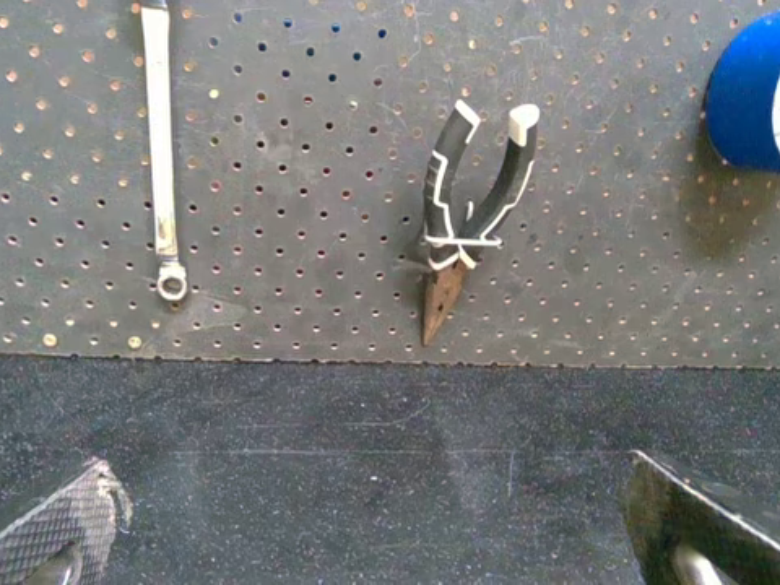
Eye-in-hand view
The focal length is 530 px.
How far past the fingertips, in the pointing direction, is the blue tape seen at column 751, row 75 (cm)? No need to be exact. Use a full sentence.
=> Depth-wise, along the approach, the blue tape seen at column 751, row 75 lies in front of the fingers by 26 centimeters.
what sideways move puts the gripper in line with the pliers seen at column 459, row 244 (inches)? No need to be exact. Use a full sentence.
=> The side offset from the fingertips to the pliers seen at column 459, row 244 works out to 2 inches to the right.
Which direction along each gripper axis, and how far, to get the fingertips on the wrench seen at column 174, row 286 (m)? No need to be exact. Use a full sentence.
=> The gripper should go 0.13 meters to the left, 0.08 meters down and 0.23 meters forward.
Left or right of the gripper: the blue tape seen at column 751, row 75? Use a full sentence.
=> For alignment with the blue tape seen at column 751, row 75, the direction of travel is right.
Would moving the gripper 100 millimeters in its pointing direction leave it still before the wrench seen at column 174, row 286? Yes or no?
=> Yes.
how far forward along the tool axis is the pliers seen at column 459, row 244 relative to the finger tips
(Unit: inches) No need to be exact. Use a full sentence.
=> In the gripper's forward direction, the gap from the tips to the pliers seen at column 459, row 244 measures 9 inches.
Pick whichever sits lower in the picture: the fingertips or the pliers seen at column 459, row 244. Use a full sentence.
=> In the picture, the fingertips appear lower than the pliers seen at column 459, row 244.
